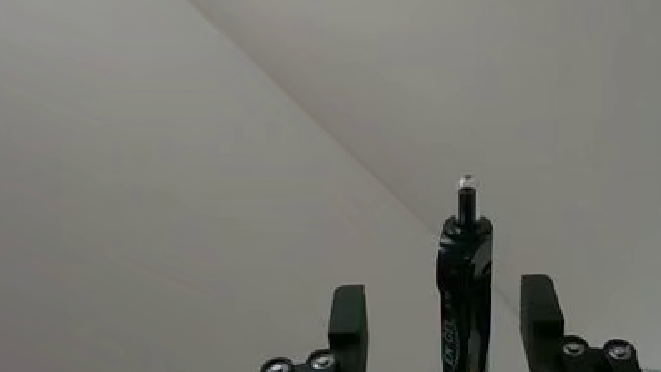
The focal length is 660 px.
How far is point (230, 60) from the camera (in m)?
0.816
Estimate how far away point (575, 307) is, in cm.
71.2
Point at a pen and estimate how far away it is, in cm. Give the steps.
Pixel: (462, 322)
Endpoints: (440, 306), (492, 306)
Apparent size = 492 - 440 = 52 px
Real size: about 1.3 cm
Depth = focal length * real size / apparent size = 660 * 1.3 / 52 = 16.5 cm
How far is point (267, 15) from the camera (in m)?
0.696
